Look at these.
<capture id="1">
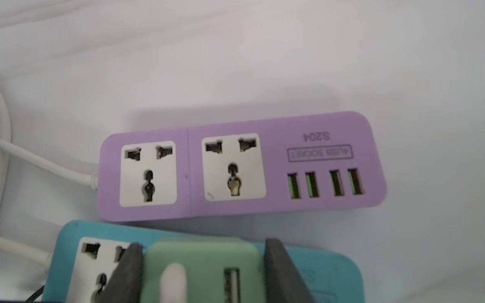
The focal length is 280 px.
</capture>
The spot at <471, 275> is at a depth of 18 cm.
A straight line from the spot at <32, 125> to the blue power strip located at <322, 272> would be 21 cm long.
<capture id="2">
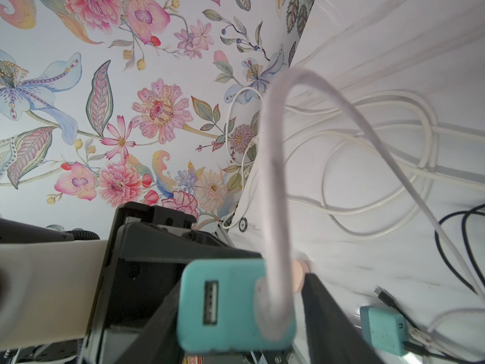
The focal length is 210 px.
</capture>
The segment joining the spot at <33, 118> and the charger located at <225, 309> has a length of 60 cm.
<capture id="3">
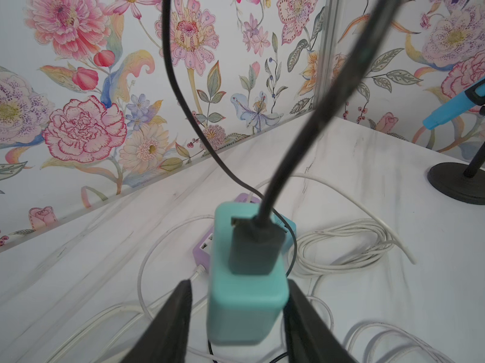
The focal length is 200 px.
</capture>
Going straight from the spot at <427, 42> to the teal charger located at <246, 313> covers 73 cm.
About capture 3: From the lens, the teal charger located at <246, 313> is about 8 cm away.
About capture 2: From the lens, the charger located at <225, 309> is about 7 cm away.
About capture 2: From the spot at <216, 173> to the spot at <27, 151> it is 45 cm.
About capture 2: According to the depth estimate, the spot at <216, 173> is 67 cm from the camera.
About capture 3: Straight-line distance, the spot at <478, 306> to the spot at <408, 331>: 11 cm.
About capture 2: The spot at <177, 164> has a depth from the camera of 61 cm.
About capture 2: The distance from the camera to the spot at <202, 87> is 57 cm.
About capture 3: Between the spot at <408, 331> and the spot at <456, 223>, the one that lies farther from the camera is the spot at <456, 223>.
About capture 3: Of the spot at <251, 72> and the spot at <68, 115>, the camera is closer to the spot at <68, 115>.
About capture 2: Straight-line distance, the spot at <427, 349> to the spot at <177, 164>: 60 cm.
